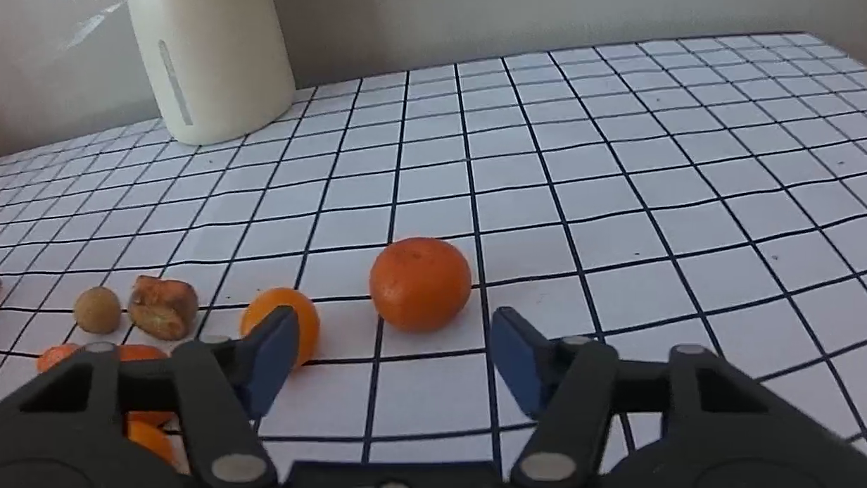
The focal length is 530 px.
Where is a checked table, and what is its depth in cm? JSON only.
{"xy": [690, 174], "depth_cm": 28.4}
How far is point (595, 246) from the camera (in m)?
0.25
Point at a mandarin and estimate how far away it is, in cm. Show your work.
Pixel: (421, 284)
Edge pixels: (368, 285), (472, 285)
Apparent size = 472 - 368 = 104 px
Actual size ≈ 4.4 cm
Depth = focal length · actual size / apparent size = 530 · 4.4 / 104 = 22.4 cm
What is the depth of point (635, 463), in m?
0.05
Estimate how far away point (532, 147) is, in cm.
34.7
